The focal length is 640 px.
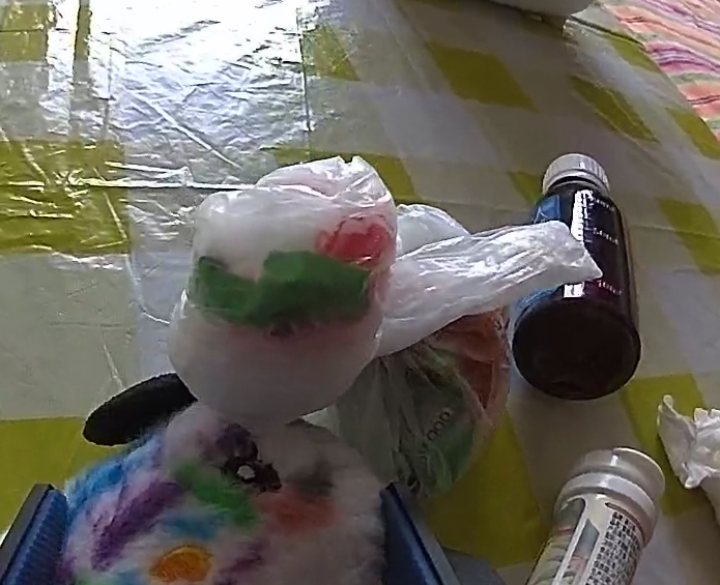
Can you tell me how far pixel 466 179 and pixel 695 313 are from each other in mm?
134

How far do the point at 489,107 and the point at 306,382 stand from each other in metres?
0.27

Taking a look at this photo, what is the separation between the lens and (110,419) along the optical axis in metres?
0.12

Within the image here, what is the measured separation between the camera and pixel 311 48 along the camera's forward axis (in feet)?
1.02

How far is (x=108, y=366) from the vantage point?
0.17 m

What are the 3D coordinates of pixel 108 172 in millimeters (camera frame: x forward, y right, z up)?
(210, -87, 44)

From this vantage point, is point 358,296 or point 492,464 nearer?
point 358,296

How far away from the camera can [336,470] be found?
117mm

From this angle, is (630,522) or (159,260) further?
(159,260)

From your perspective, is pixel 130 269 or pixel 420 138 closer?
pixel 130 269

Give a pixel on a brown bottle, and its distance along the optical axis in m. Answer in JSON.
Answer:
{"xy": [576, 299], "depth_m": 0.186}

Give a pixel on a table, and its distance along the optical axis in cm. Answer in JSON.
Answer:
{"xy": [48, 185], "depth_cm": 19.7}

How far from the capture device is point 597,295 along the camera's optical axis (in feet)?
0.61

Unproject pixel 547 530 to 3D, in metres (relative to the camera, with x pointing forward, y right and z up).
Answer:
(0.183, 0.061, -0.071)

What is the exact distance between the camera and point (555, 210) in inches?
9.15

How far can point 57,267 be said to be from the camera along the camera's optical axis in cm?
17.8

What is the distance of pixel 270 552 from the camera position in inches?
3.89

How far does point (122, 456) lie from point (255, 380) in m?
0.03

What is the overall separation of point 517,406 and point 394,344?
103 millimetres
